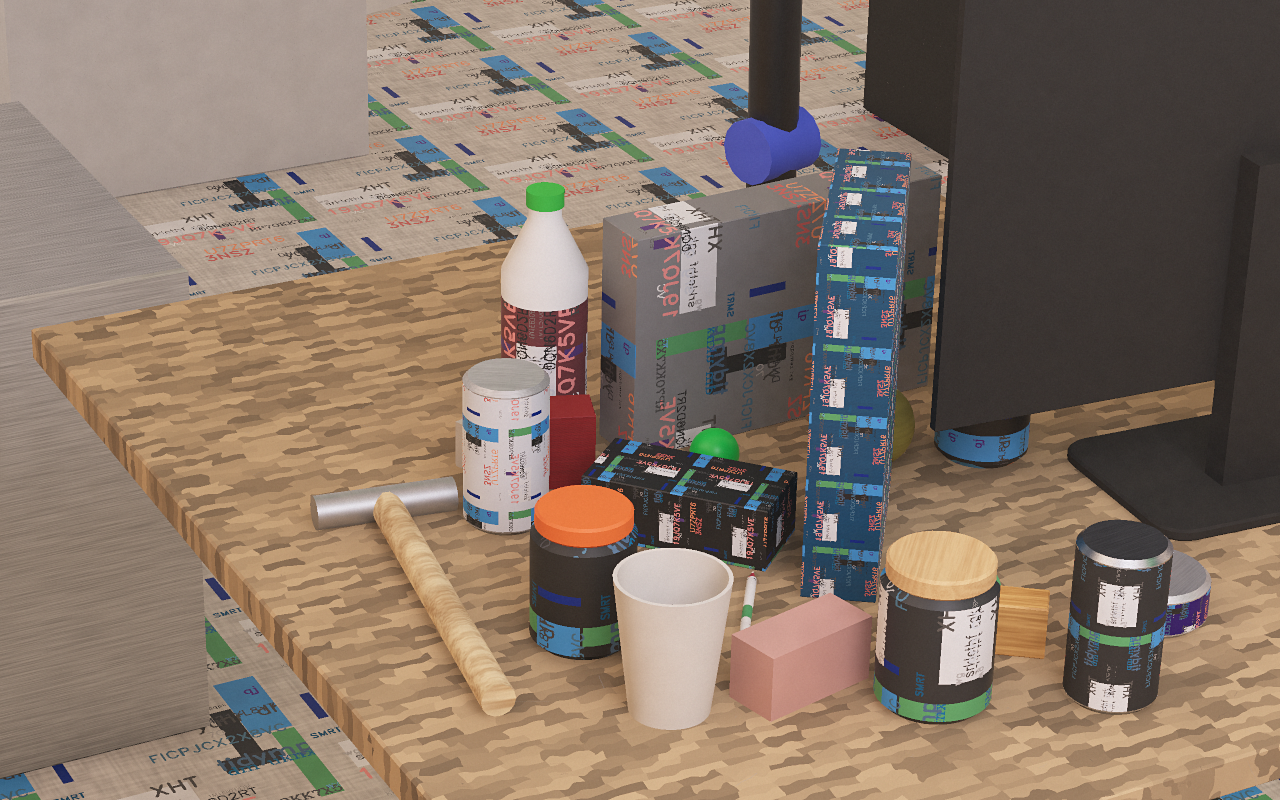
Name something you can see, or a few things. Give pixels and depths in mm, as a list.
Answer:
- can [505,444]: 2289 mm
- pen [748,602]: 2227 mm

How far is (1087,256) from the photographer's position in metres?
2.288

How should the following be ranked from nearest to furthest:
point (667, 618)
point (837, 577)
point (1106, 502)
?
point (667, 618), point (837, 577), point (1106, 502)

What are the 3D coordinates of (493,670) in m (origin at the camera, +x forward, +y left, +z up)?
(2.099, 0.101, -0.186)

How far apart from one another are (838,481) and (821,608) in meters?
0.112

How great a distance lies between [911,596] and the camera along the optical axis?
205.8cm

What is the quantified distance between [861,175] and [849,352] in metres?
0.158

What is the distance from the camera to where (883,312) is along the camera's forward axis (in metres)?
2.143

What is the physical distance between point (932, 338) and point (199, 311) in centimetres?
64.3

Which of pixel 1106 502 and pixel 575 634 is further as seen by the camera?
pixel 1106 502

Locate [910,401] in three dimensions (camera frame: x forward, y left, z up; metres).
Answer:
(2.552, -0.226, -0.001)

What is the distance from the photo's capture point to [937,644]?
206.1 cm

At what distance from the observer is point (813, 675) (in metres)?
2.108

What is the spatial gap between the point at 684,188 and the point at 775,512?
107.92 inches

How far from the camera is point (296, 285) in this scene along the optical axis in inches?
107.90

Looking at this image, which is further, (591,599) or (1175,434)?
(1175,434)

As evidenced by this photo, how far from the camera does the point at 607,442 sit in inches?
97.33

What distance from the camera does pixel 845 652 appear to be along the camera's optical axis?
2.122 metres
